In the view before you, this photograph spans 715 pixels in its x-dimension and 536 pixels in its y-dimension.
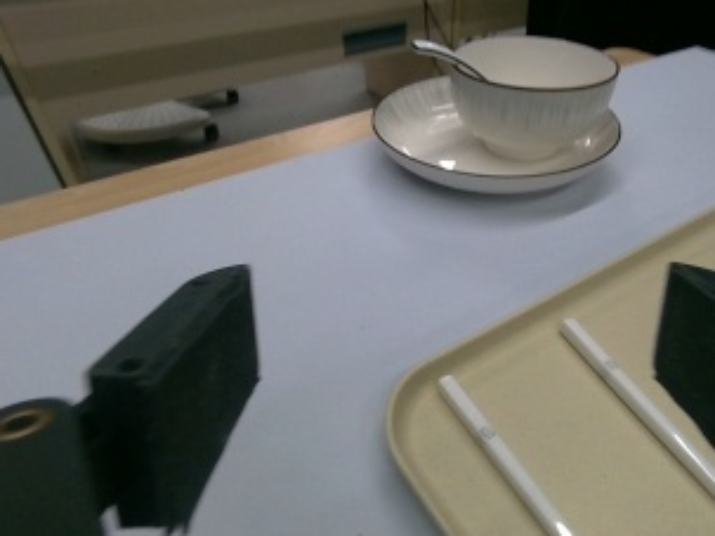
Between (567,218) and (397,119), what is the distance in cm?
15.8

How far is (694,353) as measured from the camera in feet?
0.269

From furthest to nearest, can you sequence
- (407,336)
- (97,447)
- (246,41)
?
(246,41) > (407,336) > (97,447)

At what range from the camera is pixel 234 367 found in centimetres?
8.7

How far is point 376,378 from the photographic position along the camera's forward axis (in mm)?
231

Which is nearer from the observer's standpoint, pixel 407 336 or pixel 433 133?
pixel 407 336

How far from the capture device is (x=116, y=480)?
2.63 inches

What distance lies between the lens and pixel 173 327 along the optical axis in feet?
0.249

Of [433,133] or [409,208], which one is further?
[433,133]

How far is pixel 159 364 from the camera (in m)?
0.067

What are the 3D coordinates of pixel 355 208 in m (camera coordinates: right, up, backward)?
(-0.001, 0.039, -0.341)

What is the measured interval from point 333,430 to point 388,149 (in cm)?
19.7

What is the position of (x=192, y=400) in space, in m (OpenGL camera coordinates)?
(-0.023, -0.018, -0.073)

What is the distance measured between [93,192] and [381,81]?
169.8 centimetres

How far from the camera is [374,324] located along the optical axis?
25.7cm

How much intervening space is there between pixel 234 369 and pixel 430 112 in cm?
36.8

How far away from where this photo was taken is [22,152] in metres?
1.218

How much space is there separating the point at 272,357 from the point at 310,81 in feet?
7.266

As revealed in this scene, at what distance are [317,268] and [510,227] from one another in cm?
12.2

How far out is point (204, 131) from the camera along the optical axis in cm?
186.0

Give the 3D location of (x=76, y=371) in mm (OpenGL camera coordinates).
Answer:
(-129, -48, -249)

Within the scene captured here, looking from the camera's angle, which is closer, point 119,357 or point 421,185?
point 119,357

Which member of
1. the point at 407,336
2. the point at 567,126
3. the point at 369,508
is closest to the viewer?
the point at 369,508
